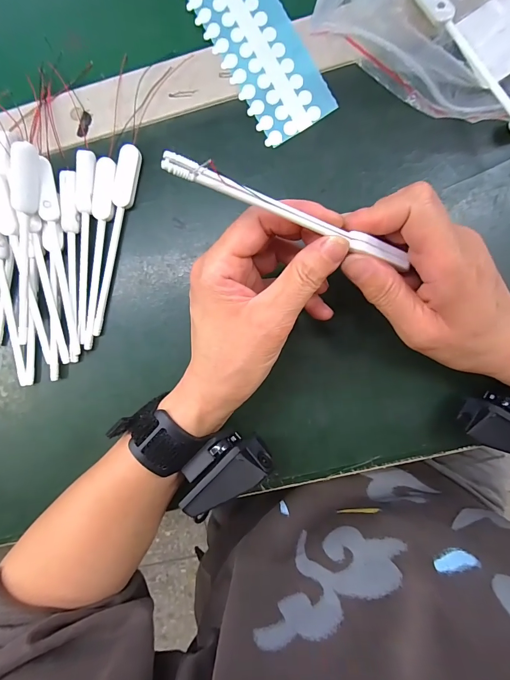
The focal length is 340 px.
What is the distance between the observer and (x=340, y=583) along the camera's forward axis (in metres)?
0.22

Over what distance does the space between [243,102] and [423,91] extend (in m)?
0.12

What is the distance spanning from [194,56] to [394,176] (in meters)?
0.17

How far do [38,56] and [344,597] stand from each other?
443mm

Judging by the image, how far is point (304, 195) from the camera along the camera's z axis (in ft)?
0.85

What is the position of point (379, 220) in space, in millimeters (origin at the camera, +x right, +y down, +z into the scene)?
(63, -61, 173)

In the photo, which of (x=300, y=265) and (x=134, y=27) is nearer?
(x=300, y=265)

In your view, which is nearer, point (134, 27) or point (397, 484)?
point (134, 27)

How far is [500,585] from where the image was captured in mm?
209

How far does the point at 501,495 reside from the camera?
1.424 ft

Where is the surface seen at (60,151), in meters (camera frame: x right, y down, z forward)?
(-0.148, -0.144, 0.260)

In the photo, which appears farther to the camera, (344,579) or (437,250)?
(344,579)

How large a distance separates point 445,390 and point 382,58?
22.3 cm

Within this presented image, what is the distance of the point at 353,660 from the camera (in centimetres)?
18.0

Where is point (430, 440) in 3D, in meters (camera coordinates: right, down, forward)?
(0.136, 0.077, 0.263)

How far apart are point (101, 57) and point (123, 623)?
1.315ft

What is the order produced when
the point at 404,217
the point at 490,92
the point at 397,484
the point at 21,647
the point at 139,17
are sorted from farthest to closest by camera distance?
the point at 397,484
the point at 139,17
the point at 490,92
the point at 21,647
the point at 404,217

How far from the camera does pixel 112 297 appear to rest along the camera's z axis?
0.27 m

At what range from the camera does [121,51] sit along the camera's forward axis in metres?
0.26

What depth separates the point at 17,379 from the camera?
277 mm

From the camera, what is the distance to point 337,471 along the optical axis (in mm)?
271

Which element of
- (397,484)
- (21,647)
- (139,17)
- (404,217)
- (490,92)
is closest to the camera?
(404,217)

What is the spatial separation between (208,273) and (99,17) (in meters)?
0.24
